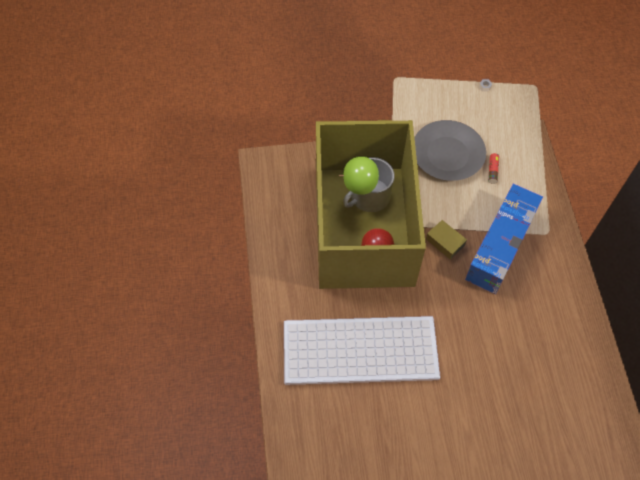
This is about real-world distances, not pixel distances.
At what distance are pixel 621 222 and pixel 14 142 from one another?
2.089 meters

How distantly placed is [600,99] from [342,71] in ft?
3.233

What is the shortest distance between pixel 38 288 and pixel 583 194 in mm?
1891

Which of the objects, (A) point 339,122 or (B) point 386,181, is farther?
(B) point 386,181

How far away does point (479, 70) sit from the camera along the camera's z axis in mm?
3003

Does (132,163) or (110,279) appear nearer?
(110,279)

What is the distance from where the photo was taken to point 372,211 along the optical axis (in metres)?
1.686

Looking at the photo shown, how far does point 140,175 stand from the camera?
276.1 cm

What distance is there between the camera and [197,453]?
229.2 centimetres

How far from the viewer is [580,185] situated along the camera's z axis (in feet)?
9.030

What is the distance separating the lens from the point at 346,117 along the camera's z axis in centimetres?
289.0

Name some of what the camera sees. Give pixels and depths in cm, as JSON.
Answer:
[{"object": "battery", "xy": [493, 168], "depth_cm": 172.4}, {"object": "box", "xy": [503, 238], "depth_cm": 158.1}]

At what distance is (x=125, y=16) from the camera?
3127 mm

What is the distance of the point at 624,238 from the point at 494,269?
82.6cm

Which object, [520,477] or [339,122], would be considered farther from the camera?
[339,122]

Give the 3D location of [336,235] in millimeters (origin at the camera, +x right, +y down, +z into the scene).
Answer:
(35, -10, 1660)

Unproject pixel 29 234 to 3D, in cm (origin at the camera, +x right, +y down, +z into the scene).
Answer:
(-99.1, -1.9, 264.3)

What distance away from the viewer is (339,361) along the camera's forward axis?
4.963ft
